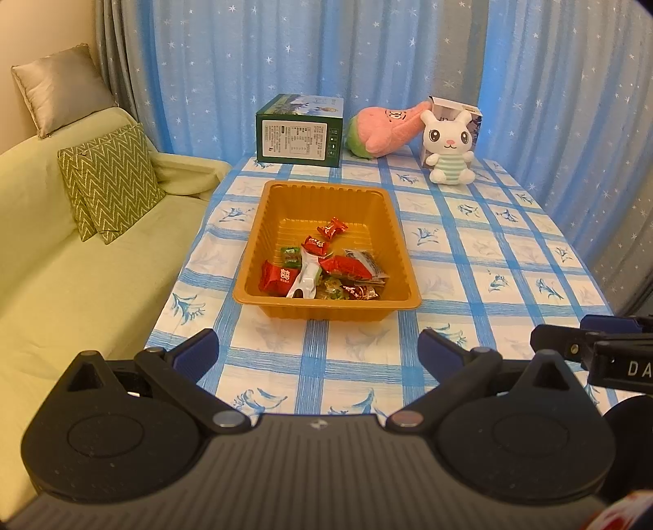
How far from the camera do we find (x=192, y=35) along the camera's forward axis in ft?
3.02

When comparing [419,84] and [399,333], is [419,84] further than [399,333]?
Yes

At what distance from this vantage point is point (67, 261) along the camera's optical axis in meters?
0.88

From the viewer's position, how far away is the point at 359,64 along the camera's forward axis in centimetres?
84.4

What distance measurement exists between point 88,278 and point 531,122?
5.220ft

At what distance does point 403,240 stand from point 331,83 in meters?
0.78

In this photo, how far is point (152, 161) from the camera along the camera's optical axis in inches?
46.55

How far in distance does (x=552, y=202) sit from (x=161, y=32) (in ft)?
5.57

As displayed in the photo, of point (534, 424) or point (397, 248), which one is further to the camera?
point (397, 248)

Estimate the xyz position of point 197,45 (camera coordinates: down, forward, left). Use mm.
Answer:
(-867, 951, 494)

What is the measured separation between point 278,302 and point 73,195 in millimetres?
1103

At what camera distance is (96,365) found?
0.07 m

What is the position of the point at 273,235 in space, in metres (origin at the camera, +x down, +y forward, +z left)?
(-0.037, 0.489, 0.073)

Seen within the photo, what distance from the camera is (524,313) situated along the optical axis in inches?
15.94

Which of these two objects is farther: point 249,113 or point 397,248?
point 249,113

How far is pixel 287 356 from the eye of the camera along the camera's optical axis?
0.35m

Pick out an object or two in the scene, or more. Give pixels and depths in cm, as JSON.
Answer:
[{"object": "box", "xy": [297, 133], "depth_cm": 67.0}, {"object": "tray", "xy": [261, 228], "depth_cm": 42.7}]

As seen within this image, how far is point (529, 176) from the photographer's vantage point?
863 mm
